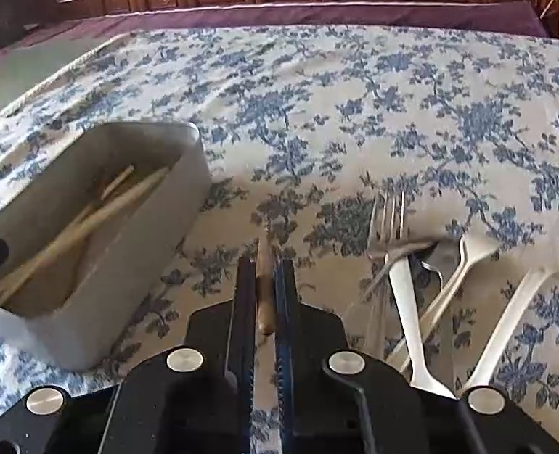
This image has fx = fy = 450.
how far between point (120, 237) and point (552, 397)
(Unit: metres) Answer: about 0.264 m
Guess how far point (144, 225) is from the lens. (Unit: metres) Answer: about 0.281 m
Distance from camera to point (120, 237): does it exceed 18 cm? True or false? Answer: true
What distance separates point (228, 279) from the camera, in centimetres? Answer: about 29.6 cm
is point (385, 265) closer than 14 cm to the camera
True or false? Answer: false
